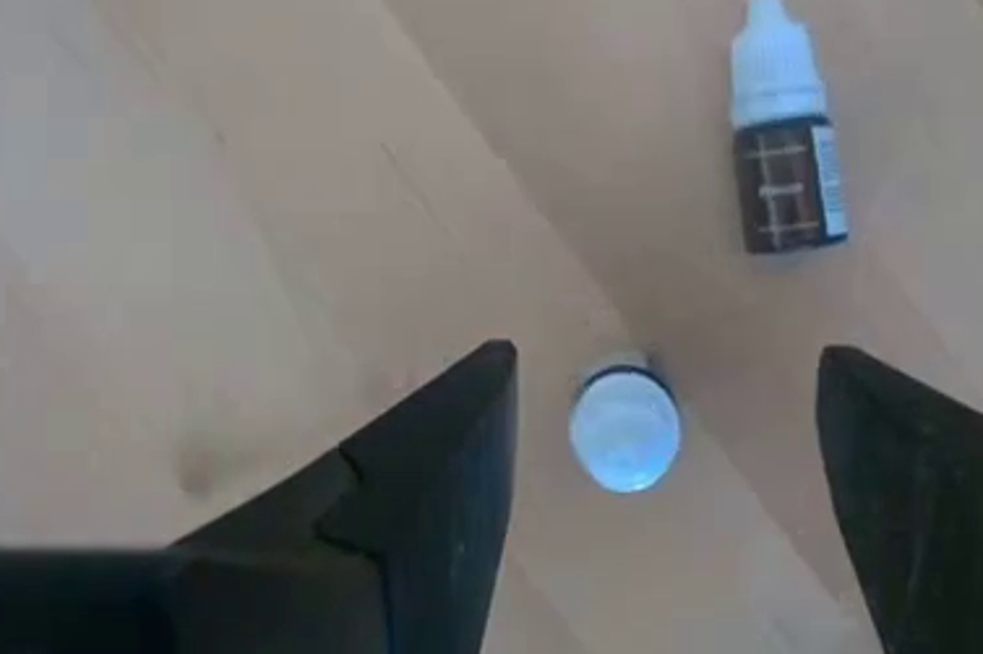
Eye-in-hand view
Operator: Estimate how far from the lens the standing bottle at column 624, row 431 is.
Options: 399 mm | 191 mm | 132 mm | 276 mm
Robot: 132 mm
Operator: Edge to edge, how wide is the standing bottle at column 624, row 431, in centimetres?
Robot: 1.8 cm
